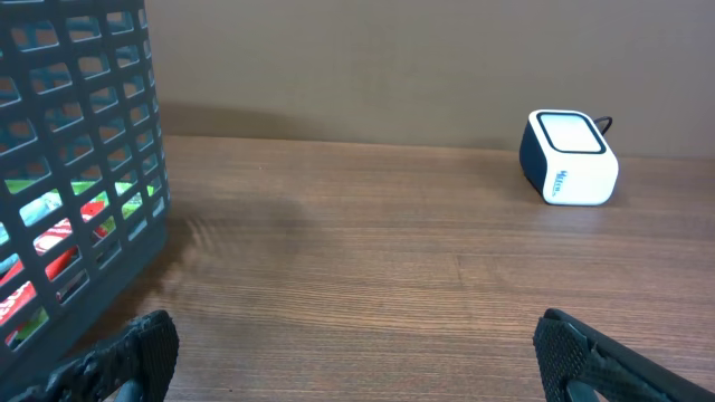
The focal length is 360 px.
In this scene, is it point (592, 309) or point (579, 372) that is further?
point (592, 309)

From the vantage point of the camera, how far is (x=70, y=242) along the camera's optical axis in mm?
242

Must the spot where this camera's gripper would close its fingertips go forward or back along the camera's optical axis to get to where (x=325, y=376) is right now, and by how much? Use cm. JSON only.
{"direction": "forward", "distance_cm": 16.3}

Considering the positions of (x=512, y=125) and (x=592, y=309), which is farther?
(x=512, y=125)

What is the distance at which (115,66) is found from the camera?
0.259 m

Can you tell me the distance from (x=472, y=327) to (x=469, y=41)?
0.417 meters

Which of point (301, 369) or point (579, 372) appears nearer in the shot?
point (579, 372)

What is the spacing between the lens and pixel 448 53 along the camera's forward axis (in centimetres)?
54.1

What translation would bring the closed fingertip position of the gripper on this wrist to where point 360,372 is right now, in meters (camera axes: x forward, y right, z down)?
(0.167, 0.002, 0.090)

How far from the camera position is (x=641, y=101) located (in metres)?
0.557

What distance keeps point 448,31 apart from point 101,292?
521mm

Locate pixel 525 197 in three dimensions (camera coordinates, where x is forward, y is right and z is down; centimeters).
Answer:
(47.8, 22.1, -0.6)

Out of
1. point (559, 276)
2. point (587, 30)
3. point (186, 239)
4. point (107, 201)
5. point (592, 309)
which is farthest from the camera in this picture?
point (587, 30)

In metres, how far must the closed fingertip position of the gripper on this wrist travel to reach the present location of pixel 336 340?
0.205

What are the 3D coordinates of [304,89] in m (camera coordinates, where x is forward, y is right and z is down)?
(0.584, -0.087, -0.181)

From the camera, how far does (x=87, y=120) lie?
0.786 ft

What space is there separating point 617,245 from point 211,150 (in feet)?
1.862

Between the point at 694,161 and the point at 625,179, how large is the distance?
0.563 feet

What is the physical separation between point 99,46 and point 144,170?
0.117 metres

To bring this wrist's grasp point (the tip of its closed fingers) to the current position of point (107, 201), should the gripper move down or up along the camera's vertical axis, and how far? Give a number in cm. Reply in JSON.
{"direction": "up", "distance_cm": 3.4}

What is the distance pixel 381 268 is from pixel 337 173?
0.664 ft

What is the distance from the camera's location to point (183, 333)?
28.5 cm

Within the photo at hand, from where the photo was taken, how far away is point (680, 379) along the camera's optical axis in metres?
0.062

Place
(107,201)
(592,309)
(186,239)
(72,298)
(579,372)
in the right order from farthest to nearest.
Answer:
(186,239) > (592,309) > (107,201) > (72,298) > (579,372)

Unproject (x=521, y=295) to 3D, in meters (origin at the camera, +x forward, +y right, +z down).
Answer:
(0.330, 0.149, 0.086)

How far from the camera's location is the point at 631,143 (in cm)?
59.4

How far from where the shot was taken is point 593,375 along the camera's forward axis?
0.073 m
